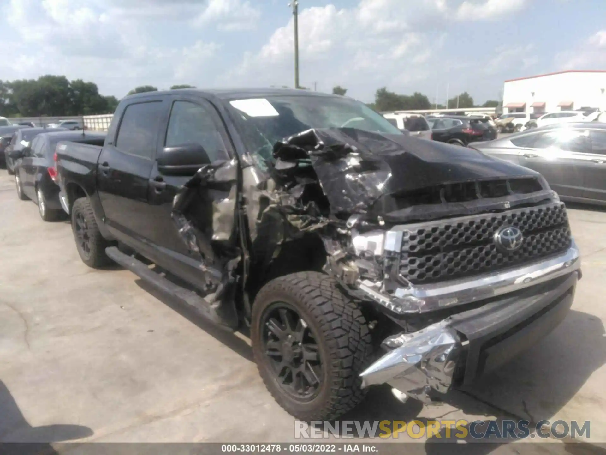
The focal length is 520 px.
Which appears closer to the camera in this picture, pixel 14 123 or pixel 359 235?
pixel 359 235

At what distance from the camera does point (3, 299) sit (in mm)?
5250

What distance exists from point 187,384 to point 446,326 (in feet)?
6.28

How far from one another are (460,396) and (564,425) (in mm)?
605

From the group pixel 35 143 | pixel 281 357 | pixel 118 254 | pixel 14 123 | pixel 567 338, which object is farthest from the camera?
pixel 14 123

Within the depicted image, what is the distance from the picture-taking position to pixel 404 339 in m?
2.50

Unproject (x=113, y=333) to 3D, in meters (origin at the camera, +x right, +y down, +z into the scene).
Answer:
(-1.60, 0.89, 4.38)

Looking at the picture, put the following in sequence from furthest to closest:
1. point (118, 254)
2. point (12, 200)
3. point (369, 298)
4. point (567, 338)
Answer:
point (12, 200)
point (118, 254)
point (567, 338)
point (369, 298)

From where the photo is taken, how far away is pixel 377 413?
3.14m

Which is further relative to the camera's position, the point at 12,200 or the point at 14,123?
the point at 14,123

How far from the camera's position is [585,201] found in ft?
28.1

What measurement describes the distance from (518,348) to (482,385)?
2.73 feet

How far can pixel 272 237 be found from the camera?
10.0 ft

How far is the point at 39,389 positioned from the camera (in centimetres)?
353

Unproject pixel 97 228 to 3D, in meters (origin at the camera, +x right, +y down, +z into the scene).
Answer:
(-2.22, 0.01, 5.62)

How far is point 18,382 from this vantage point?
3.62m

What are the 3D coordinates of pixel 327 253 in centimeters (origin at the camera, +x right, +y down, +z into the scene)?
(13, 15, 289)

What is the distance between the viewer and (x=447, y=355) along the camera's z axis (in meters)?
2.38

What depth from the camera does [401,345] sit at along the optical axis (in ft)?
8.16

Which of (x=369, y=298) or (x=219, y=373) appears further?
(x=219, y=373)

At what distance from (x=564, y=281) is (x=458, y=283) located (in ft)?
3.02

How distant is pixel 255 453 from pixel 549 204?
7.29 feet

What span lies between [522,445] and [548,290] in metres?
0.87
